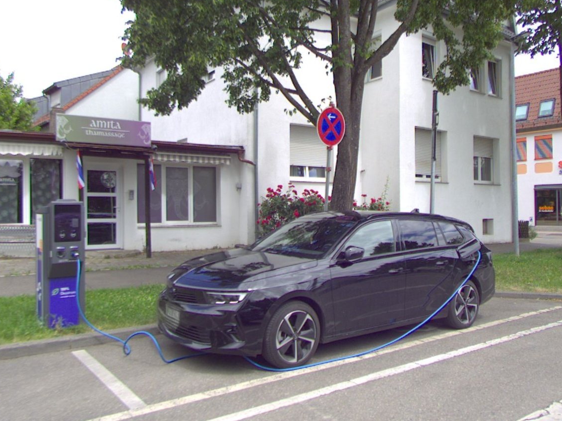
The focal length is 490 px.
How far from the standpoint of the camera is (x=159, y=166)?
13.3 m

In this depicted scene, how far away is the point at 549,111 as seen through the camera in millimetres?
33983

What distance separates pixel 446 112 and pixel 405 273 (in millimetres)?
12424

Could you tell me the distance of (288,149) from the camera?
48.5 feet

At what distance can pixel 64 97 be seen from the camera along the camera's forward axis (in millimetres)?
27485

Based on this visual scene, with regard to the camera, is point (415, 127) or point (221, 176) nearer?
point (221, 176)

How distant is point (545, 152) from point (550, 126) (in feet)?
5.70

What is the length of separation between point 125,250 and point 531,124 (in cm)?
3205

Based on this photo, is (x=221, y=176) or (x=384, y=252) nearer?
(x=384, y=252)

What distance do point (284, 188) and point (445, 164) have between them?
593cm

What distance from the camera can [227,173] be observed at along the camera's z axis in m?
14.2

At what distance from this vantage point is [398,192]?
15.3 m

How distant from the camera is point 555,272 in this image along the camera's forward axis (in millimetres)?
10628

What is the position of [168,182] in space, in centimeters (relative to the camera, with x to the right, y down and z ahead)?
(-306, -75, 1345)

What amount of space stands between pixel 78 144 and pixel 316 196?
20.2 ft

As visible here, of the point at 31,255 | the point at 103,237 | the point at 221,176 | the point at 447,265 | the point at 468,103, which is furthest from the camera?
the point at 468,103

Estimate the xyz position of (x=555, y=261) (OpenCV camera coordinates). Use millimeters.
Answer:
(6905, 1234, 12387)

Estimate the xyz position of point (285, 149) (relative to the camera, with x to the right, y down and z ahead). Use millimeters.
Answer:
(143, -1777, 14753)

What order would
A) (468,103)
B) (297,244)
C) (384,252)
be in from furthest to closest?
(468,103)
(297,244)
(384,252)

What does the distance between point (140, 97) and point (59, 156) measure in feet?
16.2

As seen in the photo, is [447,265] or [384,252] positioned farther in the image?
[447,265]

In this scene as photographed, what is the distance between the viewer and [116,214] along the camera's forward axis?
12.4 meters

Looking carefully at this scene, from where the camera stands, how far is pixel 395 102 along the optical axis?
606 inches
